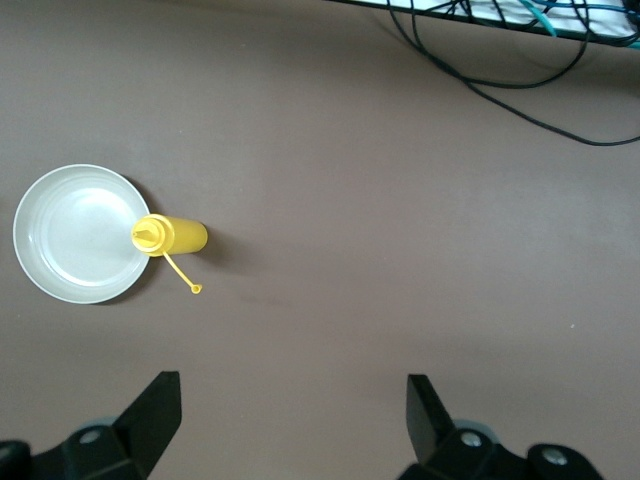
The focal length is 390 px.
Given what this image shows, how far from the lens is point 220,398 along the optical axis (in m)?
0.575

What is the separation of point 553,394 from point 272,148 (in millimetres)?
560

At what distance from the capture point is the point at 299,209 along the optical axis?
0.570 metres

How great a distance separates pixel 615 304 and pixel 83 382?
807mm

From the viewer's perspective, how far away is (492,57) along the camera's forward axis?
571 mm

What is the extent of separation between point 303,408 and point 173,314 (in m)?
0.239

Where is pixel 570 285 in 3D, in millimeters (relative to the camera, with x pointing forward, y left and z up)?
(576, -372, -66)

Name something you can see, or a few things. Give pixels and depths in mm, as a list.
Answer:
- empty beige plate [70,235]: 564 mm
- yellow squeeze bottle [172,235]: 430 mm

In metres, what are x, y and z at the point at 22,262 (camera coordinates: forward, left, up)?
(0.544, 0.426, -0.030)

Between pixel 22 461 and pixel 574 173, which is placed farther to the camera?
pixel 574 173

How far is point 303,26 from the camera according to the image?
569 mm

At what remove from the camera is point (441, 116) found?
57.1cm

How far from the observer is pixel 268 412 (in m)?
0.576

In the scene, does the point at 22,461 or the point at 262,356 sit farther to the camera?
the point at 262,356

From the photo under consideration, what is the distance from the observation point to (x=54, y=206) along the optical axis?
1.837 feet

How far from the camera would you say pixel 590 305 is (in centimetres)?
57.6

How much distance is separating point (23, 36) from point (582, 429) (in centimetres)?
101.9
